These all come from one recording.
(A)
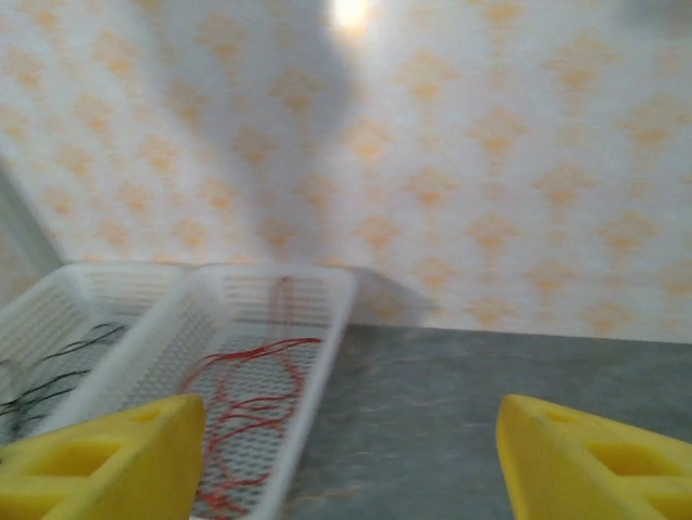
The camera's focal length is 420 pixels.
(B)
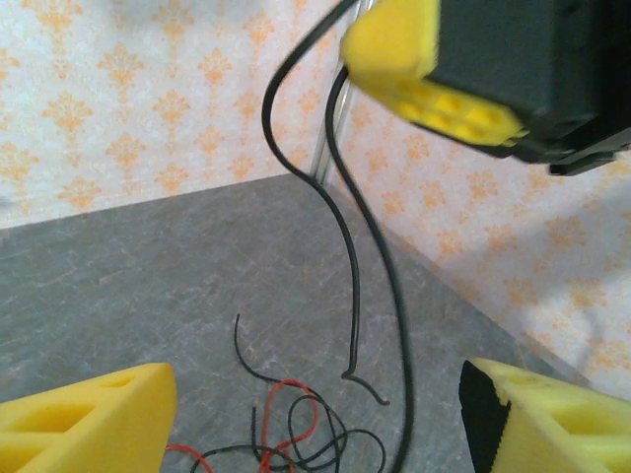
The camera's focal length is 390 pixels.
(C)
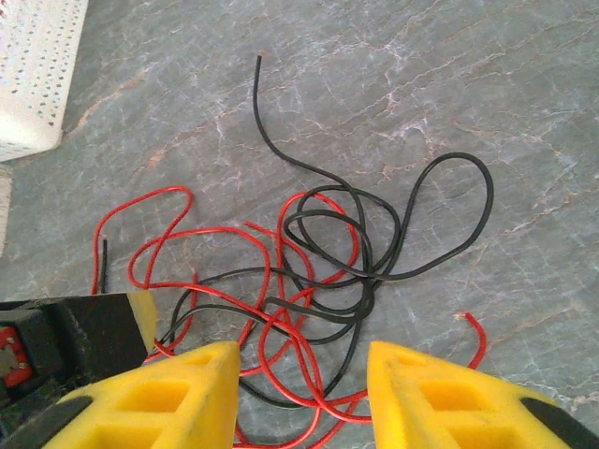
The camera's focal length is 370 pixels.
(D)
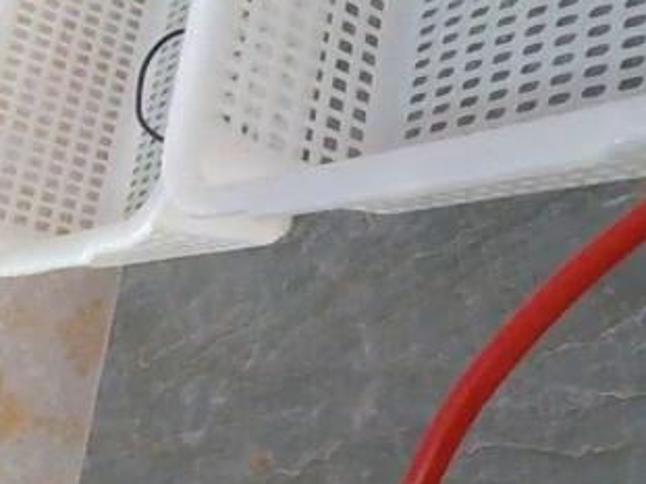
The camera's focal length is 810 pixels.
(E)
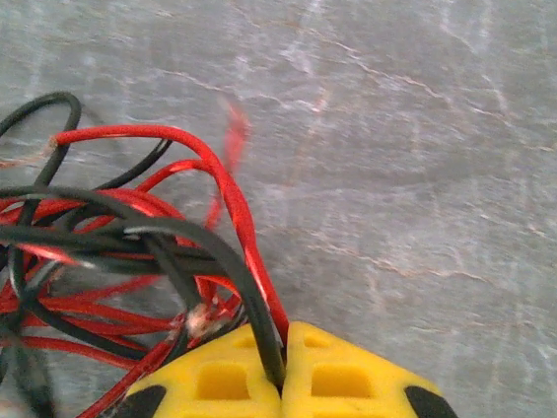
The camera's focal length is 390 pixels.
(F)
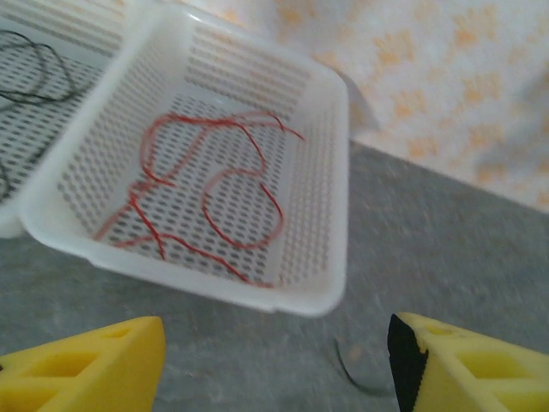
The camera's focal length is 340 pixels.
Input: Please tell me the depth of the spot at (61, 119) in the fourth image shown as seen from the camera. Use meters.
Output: ~0.59 metres
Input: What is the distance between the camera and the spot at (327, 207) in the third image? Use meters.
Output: ~0.25 metres
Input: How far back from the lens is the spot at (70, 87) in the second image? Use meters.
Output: ~0.49 metres
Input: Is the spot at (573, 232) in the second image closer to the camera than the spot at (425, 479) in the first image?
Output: no
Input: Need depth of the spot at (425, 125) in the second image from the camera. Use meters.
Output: ~0.15 metres
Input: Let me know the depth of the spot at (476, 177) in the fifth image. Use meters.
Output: ~0.14 metres
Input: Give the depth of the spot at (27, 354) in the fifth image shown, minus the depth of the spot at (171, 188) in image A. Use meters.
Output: -0.46 metres
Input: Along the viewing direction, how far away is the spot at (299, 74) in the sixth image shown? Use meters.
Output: ~0.47 metres
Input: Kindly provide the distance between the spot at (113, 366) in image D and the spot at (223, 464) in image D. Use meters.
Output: ~0.14 metres
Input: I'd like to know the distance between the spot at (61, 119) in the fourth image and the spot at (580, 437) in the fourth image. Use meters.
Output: ~0.43 metres
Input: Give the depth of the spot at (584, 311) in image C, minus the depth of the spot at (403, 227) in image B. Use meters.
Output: -0.60 metres
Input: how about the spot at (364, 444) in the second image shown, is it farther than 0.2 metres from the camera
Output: yes
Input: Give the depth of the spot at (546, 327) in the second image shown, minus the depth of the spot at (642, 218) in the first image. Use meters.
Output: 0.16 metres
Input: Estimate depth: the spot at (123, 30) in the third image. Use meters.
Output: ~0.38 metres
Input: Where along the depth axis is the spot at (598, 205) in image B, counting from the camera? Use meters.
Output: ~0.52 metres
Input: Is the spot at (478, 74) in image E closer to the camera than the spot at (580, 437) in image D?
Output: yes
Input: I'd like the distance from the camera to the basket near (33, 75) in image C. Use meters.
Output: ~0.31 metres
